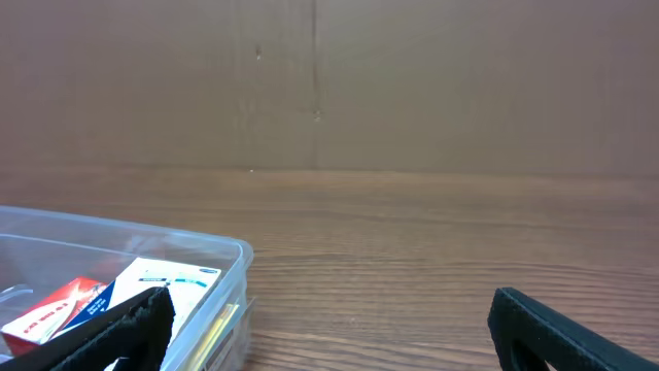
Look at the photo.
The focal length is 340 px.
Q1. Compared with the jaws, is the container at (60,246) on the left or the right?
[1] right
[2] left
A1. [2] left

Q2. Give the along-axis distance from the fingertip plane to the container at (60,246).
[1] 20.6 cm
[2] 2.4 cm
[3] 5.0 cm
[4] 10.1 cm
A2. [1] 20.6 cm

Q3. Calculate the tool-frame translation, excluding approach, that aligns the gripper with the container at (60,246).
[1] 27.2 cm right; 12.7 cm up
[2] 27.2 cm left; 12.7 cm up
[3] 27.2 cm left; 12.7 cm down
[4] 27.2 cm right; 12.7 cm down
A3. [3] 27.2 cm left; 12.7 cm down

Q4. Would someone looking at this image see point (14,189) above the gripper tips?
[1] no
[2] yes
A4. [2] yes

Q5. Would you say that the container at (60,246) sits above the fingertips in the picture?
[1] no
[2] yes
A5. [2] yes

